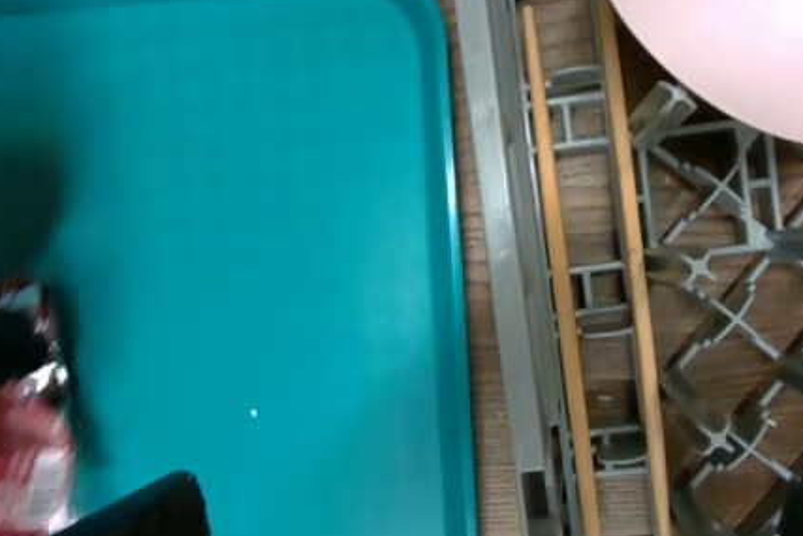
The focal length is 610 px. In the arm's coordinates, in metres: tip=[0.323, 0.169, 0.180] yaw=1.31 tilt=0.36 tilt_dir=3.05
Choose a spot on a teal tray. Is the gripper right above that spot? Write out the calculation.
Teal tray: pixel (205, 172)
Going straight down, the gripper lands at: (513, 380)
Offset right in the image ≈ -0.151 m
Offset up in the image ≈ 0.073 m
Image right, in the arm's axes = (cos(yaw), sin(yaw)) = (cos(1.31), sin(1.31)) = (0.258, 0.966)
Image up, in the arm's axes = (-sin(yaw), cos(yaw)) = (-0.966, 0.258)
Move = offset right × image right + offset up × image up = -0.151 × (0.258, 0.966) + 0.073 × (-0.966, 0.258) = (-0.109, -0.127) m
New position = tip + move = (0.323, 0.169) + (-0.109, -0.127) = (0.214, 0.042) m
Distance to move = √((-0.109)² + (-0.127)²) = 0.167 m
Lined up (within 0.02 m)? 0.167 ≥ 0.02, so no
